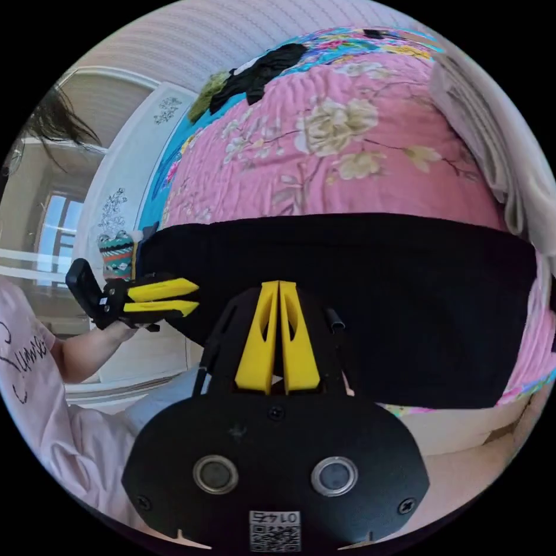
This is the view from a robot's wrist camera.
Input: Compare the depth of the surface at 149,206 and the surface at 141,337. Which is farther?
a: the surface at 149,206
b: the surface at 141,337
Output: b
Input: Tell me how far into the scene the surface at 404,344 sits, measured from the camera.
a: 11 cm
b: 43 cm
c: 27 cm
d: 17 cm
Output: d
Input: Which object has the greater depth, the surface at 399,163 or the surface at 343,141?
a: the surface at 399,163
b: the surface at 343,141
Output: b
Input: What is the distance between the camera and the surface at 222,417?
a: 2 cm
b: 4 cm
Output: b
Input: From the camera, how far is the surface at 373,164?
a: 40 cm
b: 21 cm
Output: b
